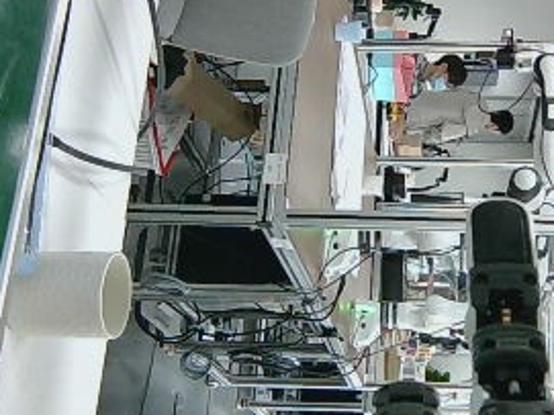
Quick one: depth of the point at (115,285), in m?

0.974 metres.

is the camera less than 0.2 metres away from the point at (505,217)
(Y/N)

N.

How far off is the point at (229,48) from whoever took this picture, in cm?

185.5 centimetres.

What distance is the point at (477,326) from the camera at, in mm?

225 millimetres.

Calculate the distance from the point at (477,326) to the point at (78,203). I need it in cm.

92.1 centimetres.

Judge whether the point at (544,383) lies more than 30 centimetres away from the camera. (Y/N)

N.

